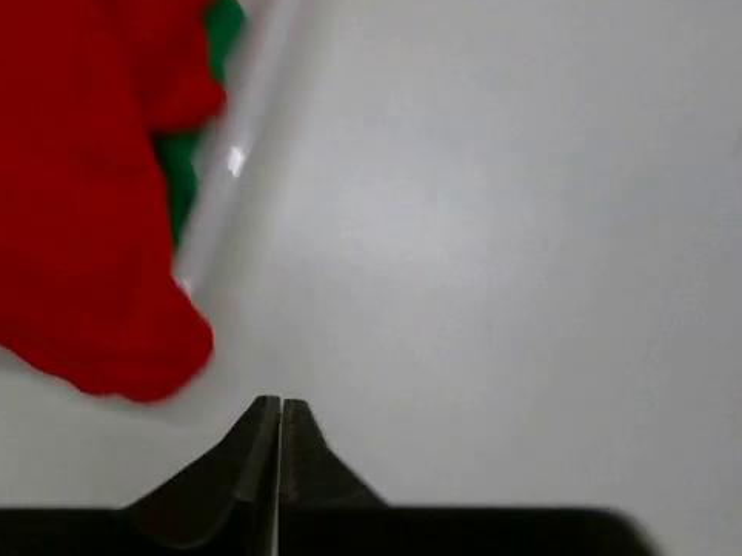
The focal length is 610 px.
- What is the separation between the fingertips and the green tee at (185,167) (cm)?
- Roughly 21.6 centimetres.
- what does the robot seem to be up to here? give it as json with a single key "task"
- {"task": "handling or sorting cloth items"}
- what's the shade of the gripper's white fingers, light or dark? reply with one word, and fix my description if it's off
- black
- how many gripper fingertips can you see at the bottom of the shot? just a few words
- two fingertips
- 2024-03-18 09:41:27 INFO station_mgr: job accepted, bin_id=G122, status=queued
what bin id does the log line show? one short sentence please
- the bin id is G122.
